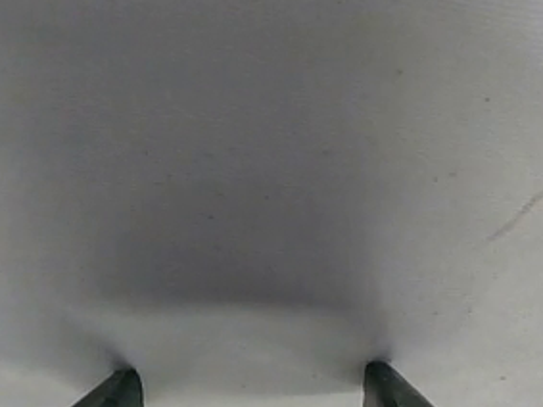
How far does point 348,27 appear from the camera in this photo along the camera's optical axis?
8.4 centimetres

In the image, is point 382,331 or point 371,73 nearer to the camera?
point 371,73

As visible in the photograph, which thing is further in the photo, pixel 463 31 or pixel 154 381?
pixel 154 381

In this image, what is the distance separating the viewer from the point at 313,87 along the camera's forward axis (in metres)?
0.090

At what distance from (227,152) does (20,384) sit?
0.240 ft

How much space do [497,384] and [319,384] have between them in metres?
0.036

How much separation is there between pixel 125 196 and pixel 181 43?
0.088ft

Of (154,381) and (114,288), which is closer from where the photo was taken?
(114,288)

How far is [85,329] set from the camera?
0.127 metres

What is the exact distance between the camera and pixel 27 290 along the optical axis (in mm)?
119

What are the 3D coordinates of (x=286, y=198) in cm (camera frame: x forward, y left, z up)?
(10.4, -0.2, 0.1)

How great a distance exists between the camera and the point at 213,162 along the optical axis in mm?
98

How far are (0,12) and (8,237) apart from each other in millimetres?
39

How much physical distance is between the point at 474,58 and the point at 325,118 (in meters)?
0.019

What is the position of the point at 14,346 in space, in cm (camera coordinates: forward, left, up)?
(13.1, 4.5, -2.5)

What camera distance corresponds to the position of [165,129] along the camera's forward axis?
0.094 m

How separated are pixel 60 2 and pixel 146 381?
0.082 metres

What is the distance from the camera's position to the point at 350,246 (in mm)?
113

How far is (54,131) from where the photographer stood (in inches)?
3.68

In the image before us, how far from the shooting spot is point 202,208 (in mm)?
105

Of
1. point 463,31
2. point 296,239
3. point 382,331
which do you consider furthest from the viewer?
point 382,331

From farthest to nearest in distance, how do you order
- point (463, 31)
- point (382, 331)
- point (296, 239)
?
point (382, 331)
point (296, 239)
point (463, 31)

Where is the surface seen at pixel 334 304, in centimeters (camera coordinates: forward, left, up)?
(12.4, -1.1, -1.7)
